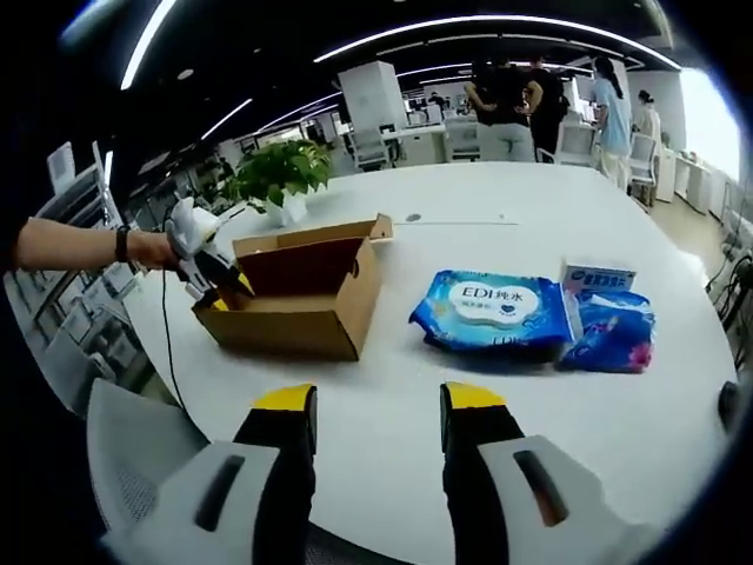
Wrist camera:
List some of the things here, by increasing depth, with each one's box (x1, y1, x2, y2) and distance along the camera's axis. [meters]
blue tissue pack: [409, 270, 573, 361], 0.262 m
brown cardboard box: [194, 214, 392, 360], 0.431 m
green potted plant: [224, 140, 331, 226], 0.660 m
office chair: [445, 118, 480, 162], 2.550 m
white cabinet: [401, 133, 446, 166], 2.806 m
office chair: [351, 128, 389, 171], 3.118 m

